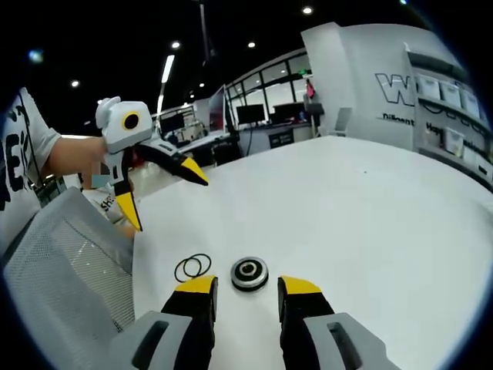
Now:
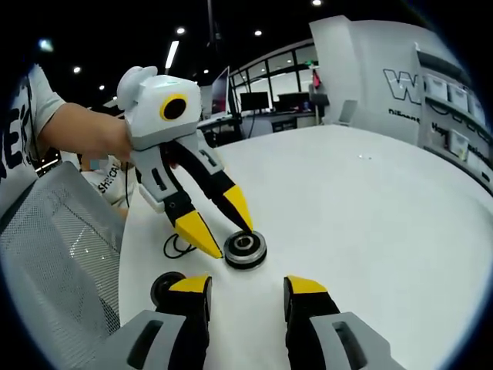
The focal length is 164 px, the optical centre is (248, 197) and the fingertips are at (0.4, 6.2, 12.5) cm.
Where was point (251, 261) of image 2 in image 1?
[255, 285]
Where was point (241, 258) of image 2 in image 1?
[246, 283]
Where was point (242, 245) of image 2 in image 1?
[246, 271]
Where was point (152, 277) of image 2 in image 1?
[165, 297]
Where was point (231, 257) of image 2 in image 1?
[237, 282]
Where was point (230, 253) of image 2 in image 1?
[236, 278]
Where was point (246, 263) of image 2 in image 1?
[250, 287]
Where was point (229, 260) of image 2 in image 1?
[235, 284]
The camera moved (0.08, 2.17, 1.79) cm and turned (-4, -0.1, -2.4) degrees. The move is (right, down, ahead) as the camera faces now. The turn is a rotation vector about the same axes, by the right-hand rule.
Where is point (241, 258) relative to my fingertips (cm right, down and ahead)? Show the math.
In image 1: (246, 283)
Lens distortion: too large to triangulate
Depth ≈ 14.1 cm
Right of the camera ≈ -0.6 cm
Down from the camera ≈ 5.6 cm
Offset = (right, down, depth) - fingertips = (-0.6, 5.6, 14.1) - (0.4, 6.2, 12.5) = (-1.0, -0.6, 1.6) cm
Would closing now pinch that exact spot? no
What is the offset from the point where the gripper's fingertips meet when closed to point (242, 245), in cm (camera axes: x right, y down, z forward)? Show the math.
In image 1: (246, 271)
Lens distortion: too large to triangulate
Depth ≈ 15.4 cm
Right of the camera ≈ -0.6 cm
Down from the camera ≈ 4.7 cm
Offset = (right, down, depth) - fingertips = (-0.6, 4.7, 15.4) - (0.4, 6.2, 12.5) = (-1.0, -1.5, 2.9) cm
Would closing now pinch that exact spot? no
